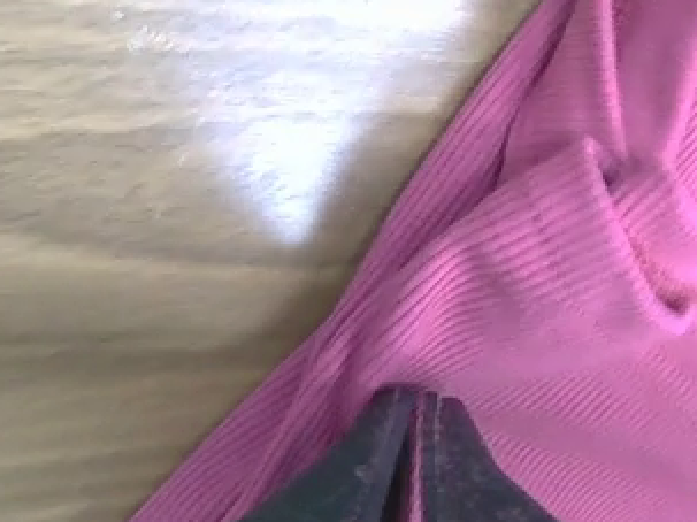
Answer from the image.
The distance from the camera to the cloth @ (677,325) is 160 mm.
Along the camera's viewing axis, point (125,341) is 143 mm out.
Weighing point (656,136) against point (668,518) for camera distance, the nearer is point (656,136).
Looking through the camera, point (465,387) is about 156 mm away.
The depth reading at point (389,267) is 151 mm.
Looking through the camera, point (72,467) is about 147 mm away.
